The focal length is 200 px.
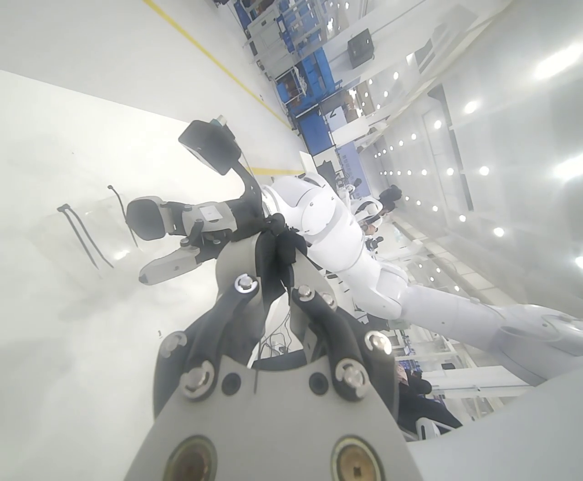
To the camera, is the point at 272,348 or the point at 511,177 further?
the point at 511,177

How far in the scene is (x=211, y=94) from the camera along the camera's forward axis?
229.0 cm

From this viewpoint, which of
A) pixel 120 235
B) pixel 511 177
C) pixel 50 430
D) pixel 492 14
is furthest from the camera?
pixel 511 177

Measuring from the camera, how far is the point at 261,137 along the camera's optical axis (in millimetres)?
3374

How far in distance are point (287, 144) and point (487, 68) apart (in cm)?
382.2

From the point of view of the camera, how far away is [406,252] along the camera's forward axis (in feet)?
21.045

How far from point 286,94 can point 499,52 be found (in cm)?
398.9

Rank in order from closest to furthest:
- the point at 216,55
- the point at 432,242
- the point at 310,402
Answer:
the point at 310,402 → the point at 216,55 → the point at 432,242

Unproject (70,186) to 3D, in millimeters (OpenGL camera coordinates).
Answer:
(-282, 70, -273)

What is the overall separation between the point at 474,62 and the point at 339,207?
19.744 feet

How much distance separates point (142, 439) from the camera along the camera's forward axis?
249mm

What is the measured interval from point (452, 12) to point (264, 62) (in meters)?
3.584

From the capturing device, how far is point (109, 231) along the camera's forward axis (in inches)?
11.71

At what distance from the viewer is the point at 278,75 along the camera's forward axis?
4.757 m

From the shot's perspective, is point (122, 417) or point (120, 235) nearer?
point (122, 417)

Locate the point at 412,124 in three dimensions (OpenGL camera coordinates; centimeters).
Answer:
(383.5, 332.4, -587.4)

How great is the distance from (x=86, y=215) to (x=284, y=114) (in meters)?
5.966

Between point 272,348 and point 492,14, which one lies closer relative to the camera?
point 272,348

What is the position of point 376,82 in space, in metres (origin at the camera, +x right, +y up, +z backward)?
(2.646, 4.316, -5.589)

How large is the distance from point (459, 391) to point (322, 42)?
7.332 meters

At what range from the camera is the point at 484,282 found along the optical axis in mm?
4872

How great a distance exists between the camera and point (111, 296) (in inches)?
10.72

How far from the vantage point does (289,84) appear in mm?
5065
